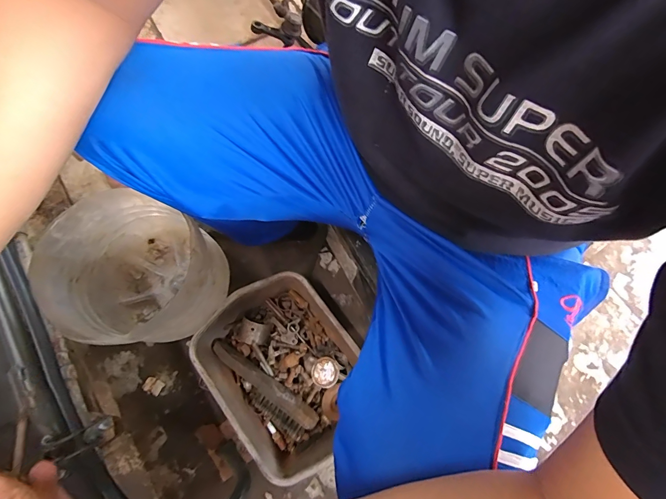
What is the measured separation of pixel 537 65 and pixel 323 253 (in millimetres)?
676

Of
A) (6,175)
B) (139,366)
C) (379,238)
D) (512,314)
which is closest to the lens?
(6,175)

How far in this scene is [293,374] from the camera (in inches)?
26.78

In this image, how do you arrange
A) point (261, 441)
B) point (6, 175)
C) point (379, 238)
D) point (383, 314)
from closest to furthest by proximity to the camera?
point (6, 175) → point (383, 314) → point (379, 238) → point (261, 441)

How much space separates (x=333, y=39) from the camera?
27.2 cm

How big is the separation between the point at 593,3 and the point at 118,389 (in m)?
0.89

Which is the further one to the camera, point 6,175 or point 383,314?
point 383,314

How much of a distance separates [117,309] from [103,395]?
0.17 metres

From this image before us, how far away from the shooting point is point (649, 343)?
0.535 feet

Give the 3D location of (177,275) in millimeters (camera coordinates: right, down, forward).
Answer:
(-346, 58, 763)

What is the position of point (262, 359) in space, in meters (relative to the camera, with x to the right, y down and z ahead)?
(-0.140, 0.220, 0.685)

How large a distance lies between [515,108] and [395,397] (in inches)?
9.10

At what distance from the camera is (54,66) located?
253 millimetres

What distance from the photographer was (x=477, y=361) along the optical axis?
29.3 centimetres

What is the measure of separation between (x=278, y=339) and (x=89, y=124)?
0.51 m

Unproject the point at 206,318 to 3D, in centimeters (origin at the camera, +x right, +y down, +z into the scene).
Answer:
(-24.4, 13.4, 66.1)

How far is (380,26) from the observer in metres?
0.24

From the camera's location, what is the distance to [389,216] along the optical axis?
389 mm

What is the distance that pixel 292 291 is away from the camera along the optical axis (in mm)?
740

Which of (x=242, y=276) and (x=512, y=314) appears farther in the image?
(x=242, y=276)

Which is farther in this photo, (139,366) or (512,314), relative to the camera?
(139,366)

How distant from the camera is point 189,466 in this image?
2.229 ft

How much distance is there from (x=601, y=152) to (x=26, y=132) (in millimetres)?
370
